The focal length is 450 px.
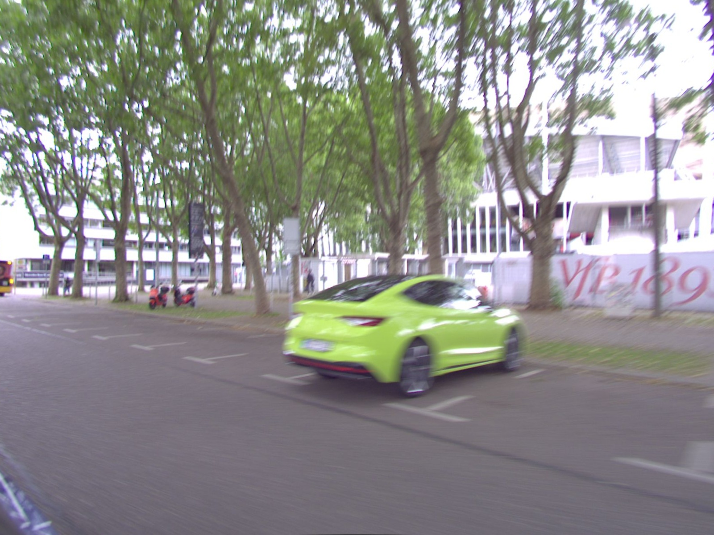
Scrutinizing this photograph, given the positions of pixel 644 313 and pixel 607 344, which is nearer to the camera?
pixel 607 344

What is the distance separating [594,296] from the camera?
21.0m

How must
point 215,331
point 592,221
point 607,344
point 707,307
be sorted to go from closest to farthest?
point 607,344, point 215,331, point 707,307, point 592,221

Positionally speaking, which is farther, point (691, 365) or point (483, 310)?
point (691, 365)

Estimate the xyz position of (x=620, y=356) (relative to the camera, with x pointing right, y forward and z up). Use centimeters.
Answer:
(533, 899, -176)

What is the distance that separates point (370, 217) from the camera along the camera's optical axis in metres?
53.2

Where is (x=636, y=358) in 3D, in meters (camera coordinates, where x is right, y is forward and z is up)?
(5.53, 8.82, -1.76)

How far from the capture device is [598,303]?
2087 centimetres

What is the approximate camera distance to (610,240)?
191 feet

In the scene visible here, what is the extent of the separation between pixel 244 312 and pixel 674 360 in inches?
653

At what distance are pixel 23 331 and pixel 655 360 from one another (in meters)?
16.9

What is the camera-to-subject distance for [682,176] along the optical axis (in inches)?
2598

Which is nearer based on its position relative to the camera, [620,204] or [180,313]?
[180,313]

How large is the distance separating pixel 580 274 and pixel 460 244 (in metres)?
53.1

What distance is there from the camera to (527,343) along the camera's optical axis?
315 inches

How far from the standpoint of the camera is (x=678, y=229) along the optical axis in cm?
5827

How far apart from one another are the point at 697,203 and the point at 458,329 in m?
62.8

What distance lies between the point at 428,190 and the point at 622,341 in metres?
5.98

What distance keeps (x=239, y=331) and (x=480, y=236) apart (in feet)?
210

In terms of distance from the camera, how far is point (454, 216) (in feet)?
201

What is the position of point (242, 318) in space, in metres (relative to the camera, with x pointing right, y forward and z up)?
(-4.46, 17.28, -1.94)

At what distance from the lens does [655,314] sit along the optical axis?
16098mm

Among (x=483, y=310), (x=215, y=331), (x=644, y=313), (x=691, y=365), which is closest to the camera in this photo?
(x=483, y=310)
